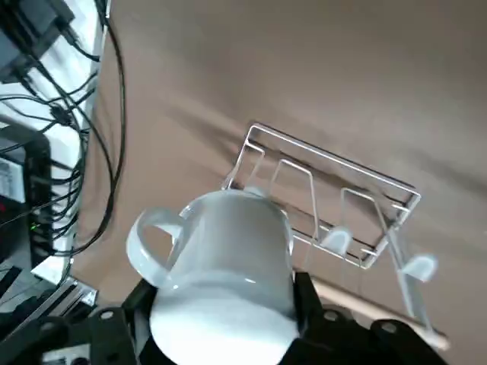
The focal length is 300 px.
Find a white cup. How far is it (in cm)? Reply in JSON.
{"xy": [224, 304], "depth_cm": 12.7}
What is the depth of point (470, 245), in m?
0.385
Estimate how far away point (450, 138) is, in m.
0.338
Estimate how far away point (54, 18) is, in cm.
37.2
